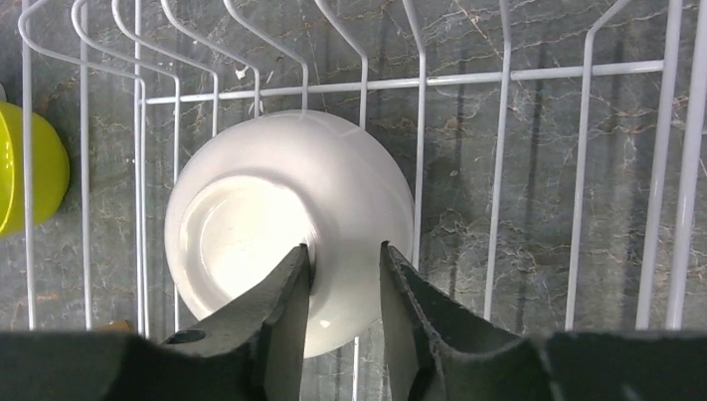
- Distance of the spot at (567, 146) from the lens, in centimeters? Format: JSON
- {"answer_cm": 17.6}
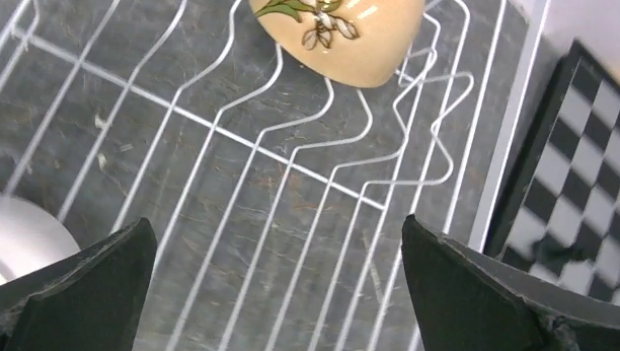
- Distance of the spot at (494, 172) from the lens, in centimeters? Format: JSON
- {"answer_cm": 26.7}
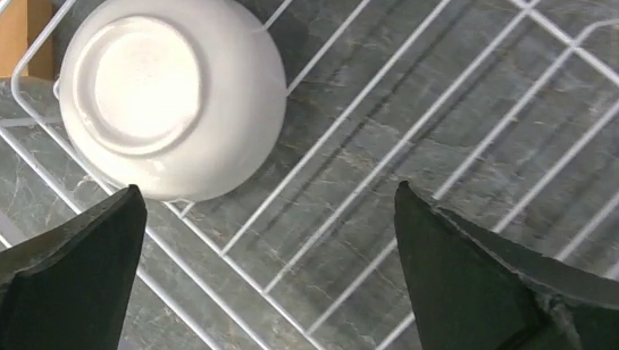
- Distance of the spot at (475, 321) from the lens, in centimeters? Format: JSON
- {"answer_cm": 9.5}
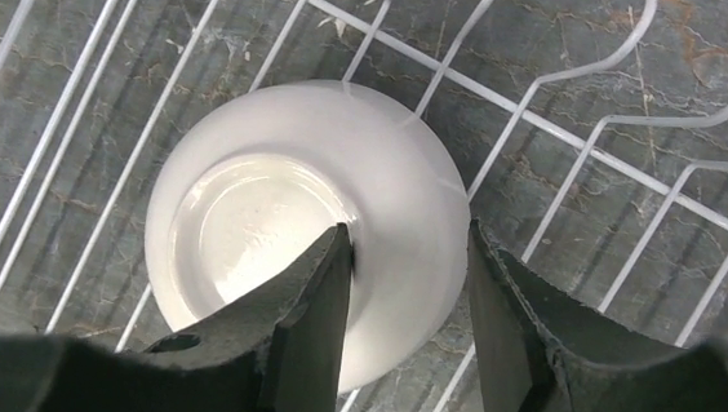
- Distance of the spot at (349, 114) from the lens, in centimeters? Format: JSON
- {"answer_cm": 16.5}
